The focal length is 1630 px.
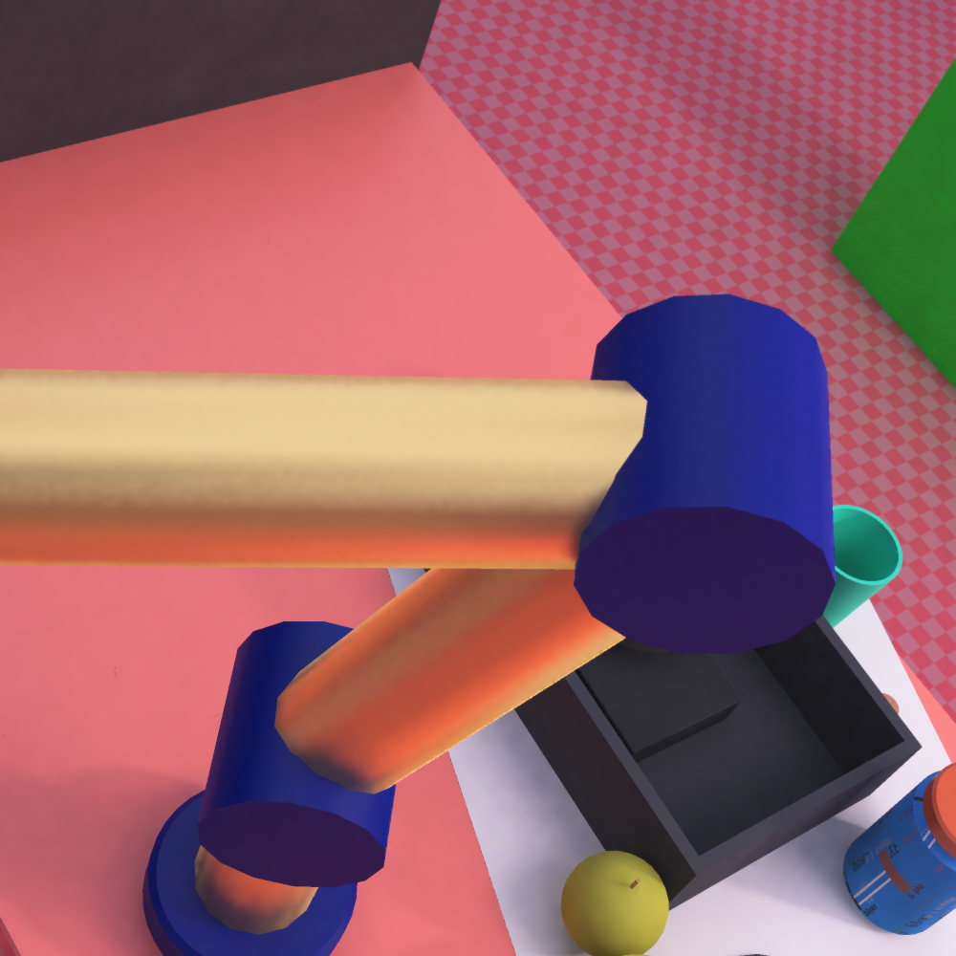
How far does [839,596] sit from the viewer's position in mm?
1127

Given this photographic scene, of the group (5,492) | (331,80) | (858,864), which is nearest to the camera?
(5,492)

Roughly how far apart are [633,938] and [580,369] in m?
0.482

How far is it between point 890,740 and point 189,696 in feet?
1.503

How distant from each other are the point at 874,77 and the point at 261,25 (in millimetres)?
1854

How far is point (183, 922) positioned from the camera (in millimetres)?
906

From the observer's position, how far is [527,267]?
1336mm

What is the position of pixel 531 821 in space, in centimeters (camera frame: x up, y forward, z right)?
(-21.9, 104.2, 3.4)

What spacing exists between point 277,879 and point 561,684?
0.887ft

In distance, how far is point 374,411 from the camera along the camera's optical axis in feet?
1.864

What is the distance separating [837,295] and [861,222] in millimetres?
117

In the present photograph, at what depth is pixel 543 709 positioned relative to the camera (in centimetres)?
105.5

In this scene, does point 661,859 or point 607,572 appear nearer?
point 607,572

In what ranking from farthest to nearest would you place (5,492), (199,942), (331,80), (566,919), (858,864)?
(331,80)
(858,864)
(566,919)
(199,942)
(5,492)

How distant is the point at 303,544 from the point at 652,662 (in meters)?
0.570

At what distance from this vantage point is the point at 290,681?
790 millimetres

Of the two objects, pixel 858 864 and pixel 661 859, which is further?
pixel 858 864

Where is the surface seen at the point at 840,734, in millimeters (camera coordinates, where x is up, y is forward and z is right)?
(-176, 1118, 249)

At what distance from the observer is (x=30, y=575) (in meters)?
1.045

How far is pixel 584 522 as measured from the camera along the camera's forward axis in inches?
22.58

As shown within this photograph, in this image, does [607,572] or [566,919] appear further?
[566,919]

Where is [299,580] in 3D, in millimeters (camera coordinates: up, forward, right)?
(-69, 1099, -120)

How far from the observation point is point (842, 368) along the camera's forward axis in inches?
95.58
